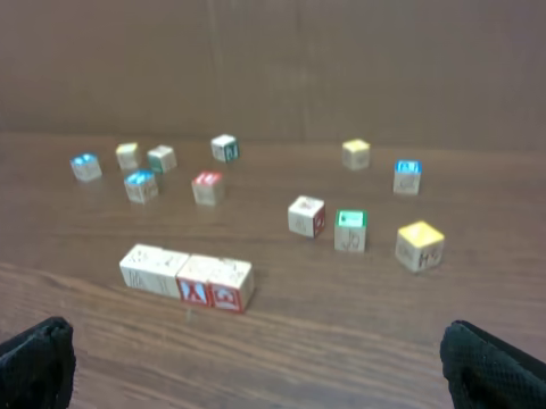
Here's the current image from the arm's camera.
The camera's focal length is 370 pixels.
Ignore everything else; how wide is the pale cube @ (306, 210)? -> 0.04 meters or so.
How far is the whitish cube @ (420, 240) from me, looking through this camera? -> Estimated at 0.33 meters.
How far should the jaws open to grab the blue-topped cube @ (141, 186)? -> roughly 0.04 meters
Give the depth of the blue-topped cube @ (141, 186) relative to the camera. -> Around 0.48 meters.
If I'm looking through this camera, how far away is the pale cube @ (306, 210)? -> The camera is 0.39 meters from the pale cube @ (306, 210).
